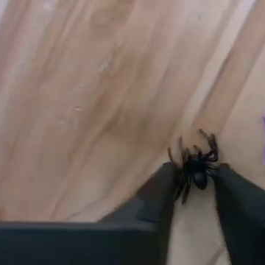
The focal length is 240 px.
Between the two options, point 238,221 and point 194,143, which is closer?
point 238,221

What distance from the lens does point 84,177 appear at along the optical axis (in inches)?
3.86

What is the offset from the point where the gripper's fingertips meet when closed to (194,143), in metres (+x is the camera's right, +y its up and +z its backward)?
(-0.005, 0.015, 0.014)

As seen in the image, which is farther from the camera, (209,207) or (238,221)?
(209,207)

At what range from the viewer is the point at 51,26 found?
92 millimetres

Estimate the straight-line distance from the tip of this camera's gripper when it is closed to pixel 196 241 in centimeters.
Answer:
2.8

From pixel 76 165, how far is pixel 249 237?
0.219 feet

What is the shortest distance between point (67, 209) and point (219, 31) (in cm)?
9.2

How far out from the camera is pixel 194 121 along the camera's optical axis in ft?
0.297

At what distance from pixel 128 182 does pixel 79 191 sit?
0.019 meters

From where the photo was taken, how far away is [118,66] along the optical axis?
0.092 meters

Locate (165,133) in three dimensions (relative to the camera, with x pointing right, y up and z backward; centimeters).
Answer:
(1.3, 0.0, -9.2)

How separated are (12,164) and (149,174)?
2.05 inches

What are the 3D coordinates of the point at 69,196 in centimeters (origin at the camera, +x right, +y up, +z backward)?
(-2.4, -2.5, -10.0)

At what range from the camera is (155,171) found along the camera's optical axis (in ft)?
0.313

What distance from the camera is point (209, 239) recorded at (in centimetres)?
9.9

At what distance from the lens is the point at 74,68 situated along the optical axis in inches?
3.67

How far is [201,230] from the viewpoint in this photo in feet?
0.322

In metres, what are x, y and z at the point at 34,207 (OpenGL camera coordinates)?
(-0.038, -0.030, -0.102)

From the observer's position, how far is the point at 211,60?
0.088 meters

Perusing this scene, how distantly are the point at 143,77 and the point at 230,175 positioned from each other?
0.160 ft

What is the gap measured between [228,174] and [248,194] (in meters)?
0.017

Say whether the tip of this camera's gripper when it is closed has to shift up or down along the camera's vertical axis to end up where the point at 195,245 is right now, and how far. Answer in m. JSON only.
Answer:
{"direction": "down", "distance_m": 0.029}

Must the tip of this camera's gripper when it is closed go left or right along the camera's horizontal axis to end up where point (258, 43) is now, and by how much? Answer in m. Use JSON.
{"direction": "right", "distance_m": 0.020}
